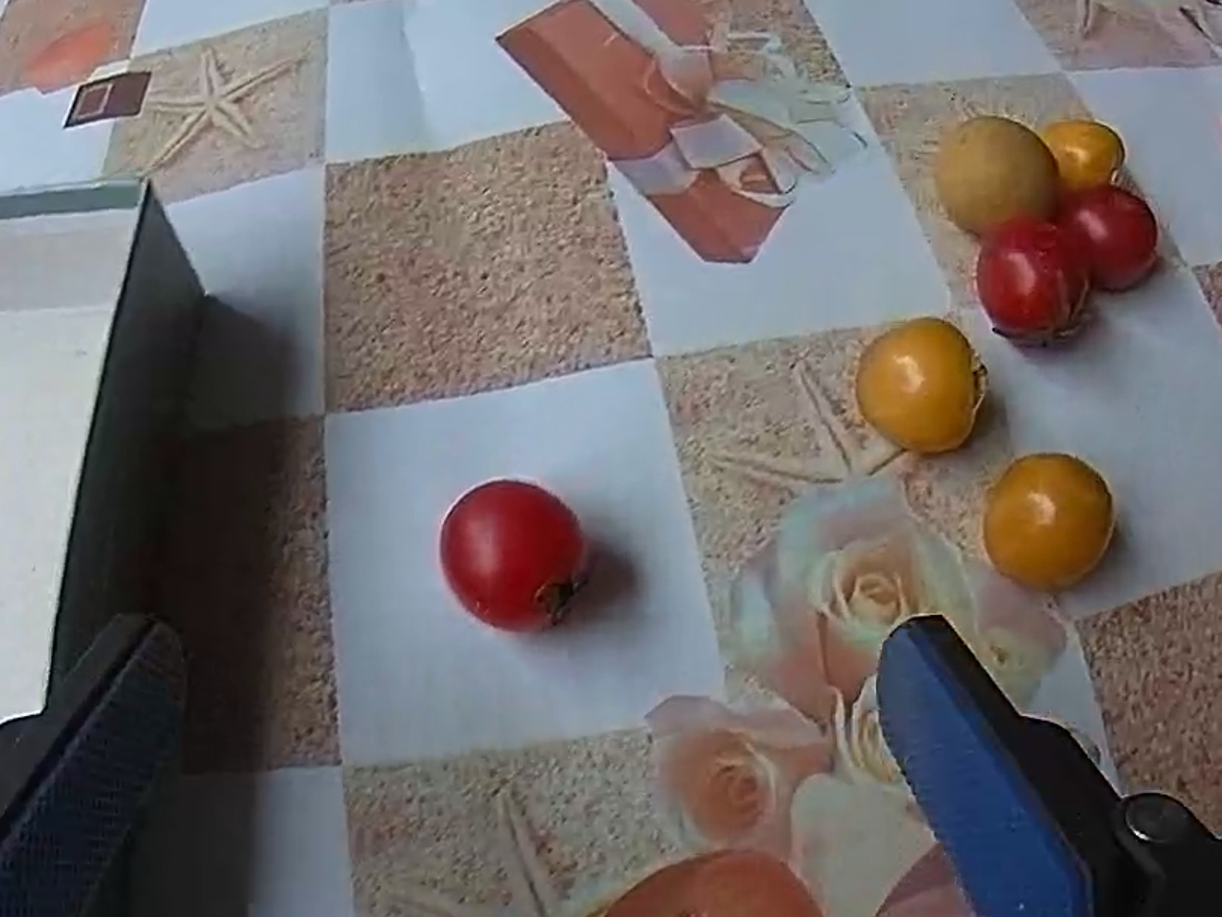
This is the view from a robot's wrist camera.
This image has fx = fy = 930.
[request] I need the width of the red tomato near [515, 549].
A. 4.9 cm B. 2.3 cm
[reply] B. 2.3 cm
